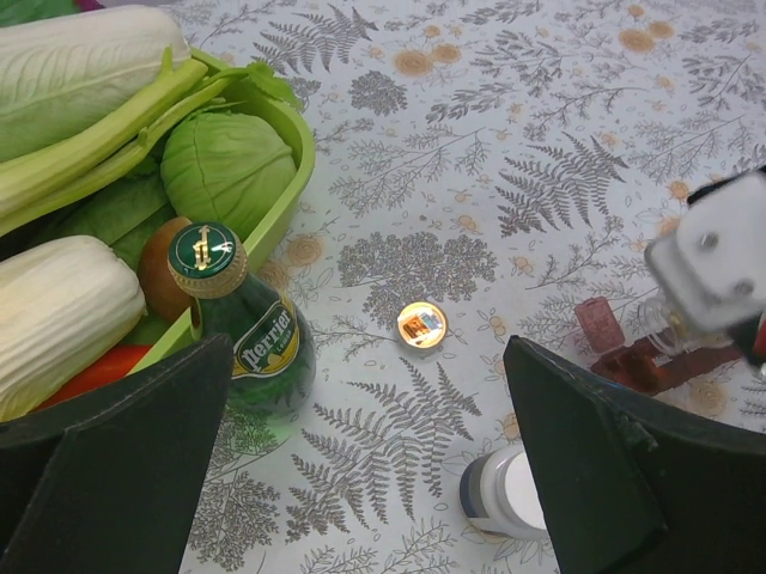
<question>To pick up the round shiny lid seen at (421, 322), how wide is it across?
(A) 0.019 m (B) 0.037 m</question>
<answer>B</answer>
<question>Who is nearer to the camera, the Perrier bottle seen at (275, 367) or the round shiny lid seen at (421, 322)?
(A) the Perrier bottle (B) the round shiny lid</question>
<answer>A</answer>
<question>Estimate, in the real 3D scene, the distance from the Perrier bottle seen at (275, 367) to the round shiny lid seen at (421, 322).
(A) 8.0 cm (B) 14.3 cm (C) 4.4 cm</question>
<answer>B</answer>
